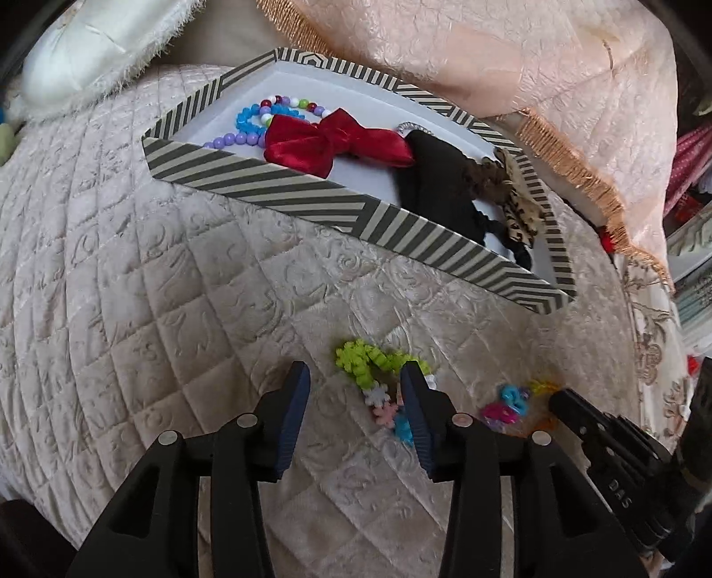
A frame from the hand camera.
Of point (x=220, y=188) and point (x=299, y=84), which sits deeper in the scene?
Point (x=299, y=84).
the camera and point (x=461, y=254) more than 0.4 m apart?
No.
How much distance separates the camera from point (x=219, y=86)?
0.154 m.
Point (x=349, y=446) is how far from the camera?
0.114 m.
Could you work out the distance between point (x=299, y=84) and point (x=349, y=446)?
0.331 m.
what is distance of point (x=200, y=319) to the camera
0.117 m.
